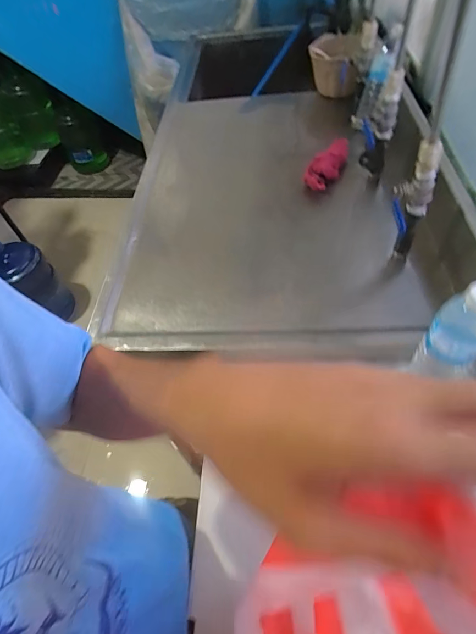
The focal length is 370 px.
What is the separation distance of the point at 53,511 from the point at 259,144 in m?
1.234

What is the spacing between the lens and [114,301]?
672 mm

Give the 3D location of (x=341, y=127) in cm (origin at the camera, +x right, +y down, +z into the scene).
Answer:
(27.9, -51.3, 100.2)

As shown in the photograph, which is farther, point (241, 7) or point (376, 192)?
point (241, 7)

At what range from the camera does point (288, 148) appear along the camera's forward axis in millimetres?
1192

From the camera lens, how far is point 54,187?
2458 millimetres

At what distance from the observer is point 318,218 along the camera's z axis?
1029mm

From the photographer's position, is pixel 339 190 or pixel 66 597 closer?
pixel 66 597

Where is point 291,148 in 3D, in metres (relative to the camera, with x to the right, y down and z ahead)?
(0.170, -0.539, 1.183)

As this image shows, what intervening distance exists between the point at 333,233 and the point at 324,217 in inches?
2.04

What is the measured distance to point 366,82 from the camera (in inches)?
32.47

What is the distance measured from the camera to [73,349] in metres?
0.312

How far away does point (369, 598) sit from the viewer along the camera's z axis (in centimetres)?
17.7

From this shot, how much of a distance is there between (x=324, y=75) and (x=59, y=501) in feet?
3.544

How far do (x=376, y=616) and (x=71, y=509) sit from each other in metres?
0.190

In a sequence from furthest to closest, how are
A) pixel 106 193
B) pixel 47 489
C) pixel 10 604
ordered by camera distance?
pixel 106 193 > pixel 47 489 > pixel 10 604

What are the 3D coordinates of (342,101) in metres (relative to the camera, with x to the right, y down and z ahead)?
(0.274, -0.562, 0.967)

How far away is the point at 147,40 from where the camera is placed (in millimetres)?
1546

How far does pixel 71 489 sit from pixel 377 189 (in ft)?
2.693

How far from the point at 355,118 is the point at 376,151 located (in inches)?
7.19

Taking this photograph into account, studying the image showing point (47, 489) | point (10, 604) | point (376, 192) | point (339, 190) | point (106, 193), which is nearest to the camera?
point (10, 604)

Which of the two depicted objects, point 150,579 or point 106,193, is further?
point 106,193

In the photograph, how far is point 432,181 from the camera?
1.740ft
